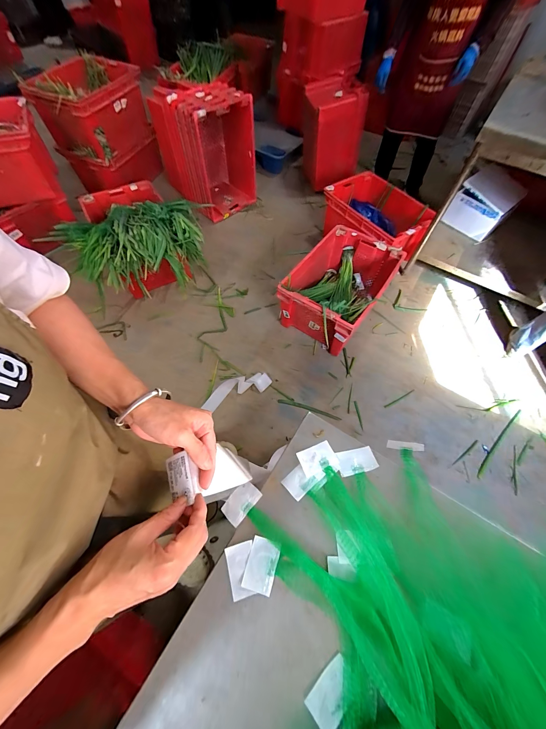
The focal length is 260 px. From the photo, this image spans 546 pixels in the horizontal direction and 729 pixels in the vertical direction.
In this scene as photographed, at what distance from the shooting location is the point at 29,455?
0.599 feet

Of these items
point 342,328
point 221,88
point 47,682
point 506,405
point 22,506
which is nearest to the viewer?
point 22,506

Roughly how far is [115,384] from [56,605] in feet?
0.629

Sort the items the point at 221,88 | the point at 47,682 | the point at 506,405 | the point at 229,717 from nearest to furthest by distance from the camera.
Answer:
the point at 229,717
the point at 47,682
the point at 506,405
the point at 221,88

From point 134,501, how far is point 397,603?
34.9 cm

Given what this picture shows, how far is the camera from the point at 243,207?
6.939ft

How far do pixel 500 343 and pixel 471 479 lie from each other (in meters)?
0.885

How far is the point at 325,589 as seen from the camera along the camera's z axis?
1.098 ft

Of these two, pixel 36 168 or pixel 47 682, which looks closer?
pixel 47 682

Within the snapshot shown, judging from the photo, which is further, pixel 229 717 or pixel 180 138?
pixel 180 138

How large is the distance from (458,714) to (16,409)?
49.2 cm

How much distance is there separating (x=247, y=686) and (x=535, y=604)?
37.0 cm

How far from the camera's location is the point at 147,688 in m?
0.311

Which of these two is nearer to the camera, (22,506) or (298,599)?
(22,506)

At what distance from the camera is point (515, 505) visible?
1125 millimetres

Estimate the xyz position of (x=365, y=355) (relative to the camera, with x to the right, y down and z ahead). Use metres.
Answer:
(0.531, -0.053, 1.509)

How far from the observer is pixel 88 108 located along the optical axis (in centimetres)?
154.1

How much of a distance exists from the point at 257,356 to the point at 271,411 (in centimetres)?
32.2

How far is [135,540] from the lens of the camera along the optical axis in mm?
249

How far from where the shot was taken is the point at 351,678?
31.3cm

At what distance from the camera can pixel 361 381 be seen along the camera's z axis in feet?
4.645

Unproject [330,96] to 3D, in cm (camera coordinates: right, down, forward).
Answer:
(44.8, -207.3, 204.2)

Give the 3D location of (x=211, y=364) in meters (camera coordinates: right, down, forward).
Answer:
(-0.337, 0.001, 1.450)
